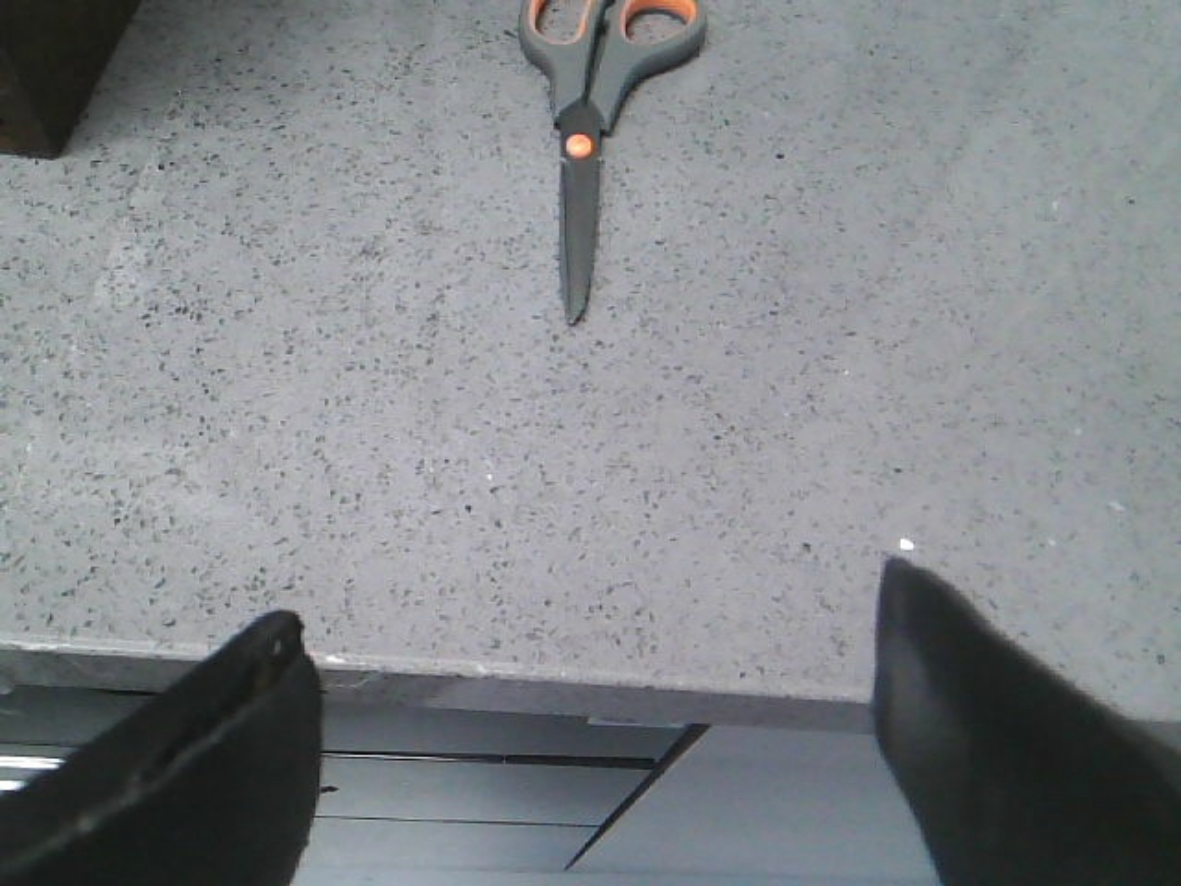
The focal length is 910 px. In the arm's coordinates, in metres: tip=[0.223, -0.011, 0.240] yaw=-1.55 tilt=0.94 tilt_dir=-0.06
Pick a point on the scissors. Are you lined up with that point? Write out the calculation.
Scissors: at (593, 69)
Spot straight below the gripper: (555, 840)
Error right in the picture ≈ 0.014 m
Error up in the picture ≈ 0.290 m
Picture right, in the arm's axes = (cos(yaw), sin(yaw)) = (cos(-1.55), sin(-1.55)) = (0.021, -1.000)
Picture up, in the arm's axes = (-sin(yaw), cos(yaw)) = (1.000, 0.021)
Move = error right * picture right + error up * picture up = 0.014 * (0.021, -1.000) + 0.290 * (1.000, 0.021) = (0.290, -0.008) m
Target = tip + move = (0.223, -0.011) + (0.290, -0.008) = (0.513, -0.019) m
Length of the move = sqrt(0.290^2 + (-0.008)^2) = 0.290 m
Lined up (within 0.02 m)? 0.290 >= 0.02, so no
